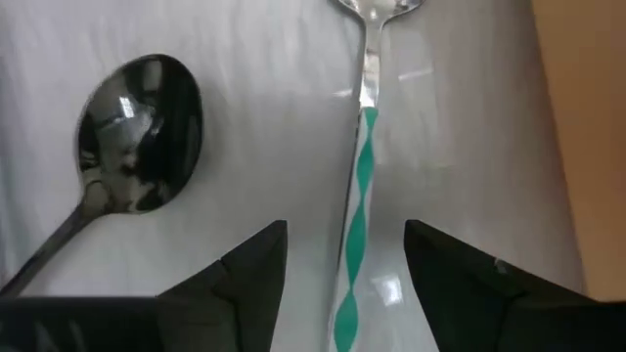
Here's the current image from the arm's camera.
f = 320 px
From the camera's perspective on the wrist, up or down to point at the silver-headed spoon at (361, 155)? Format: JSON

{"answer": "up"}

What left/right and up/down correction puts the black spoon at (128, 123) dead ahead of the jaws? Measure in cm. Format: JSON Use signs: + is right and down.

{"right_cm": -6.5, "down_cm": -3.8}

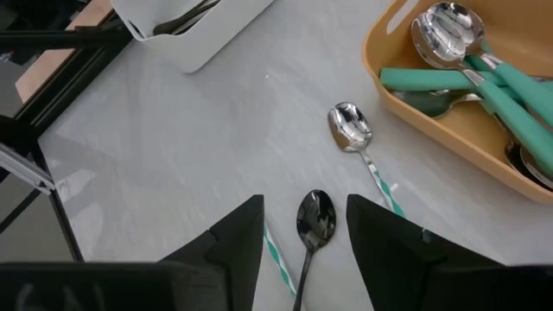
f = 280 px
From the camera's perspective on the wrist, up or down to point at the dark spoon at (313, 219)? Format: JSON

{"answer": "down"}

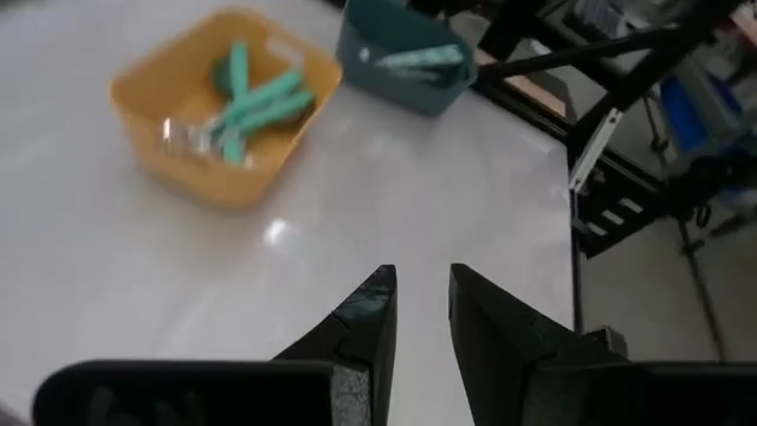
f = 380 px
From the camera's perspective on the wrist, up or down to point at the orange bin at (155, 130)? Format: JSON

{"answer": "up"}

